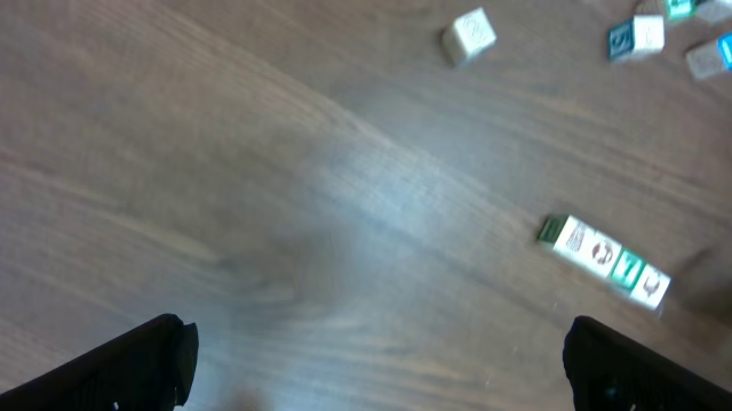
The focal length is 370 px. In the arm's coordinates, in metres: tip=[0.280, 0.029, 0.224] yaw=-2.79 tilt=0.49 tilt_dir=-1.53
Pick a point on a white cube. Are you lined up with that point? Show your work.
White cube: pixel (469, 35)
Spot straight below the gripper: (322, 248)
Error right in the picture ≈ 0.119 m
Error up in the picture ≈ 0.181 m
Picture right, in the arm's axes = (cos(yaw), sin(yaw)) = (cos(-2.79), sin(-2.79)) = (-0.939, -0.344)
Picture up, in the arm's axes = (-sin(yaw), cos(yaw)) = (0.344, -0.939)
Move = error right · picture right + error up · picture up = 0.119 · (-0.939, -0.344) + 0.181 · (0.344, -0.939) = (-0.049, -0.211) m
Goal = tip + move = (0.280, 0.029) + (-0.049, -0.211) = (0.231, -0.182) m
Distance to move = √((-0.049)² + (-0.211)²) = 0.217 m
Lined up (within 0.02 m)? 0.217 ≥ 0.02, so no
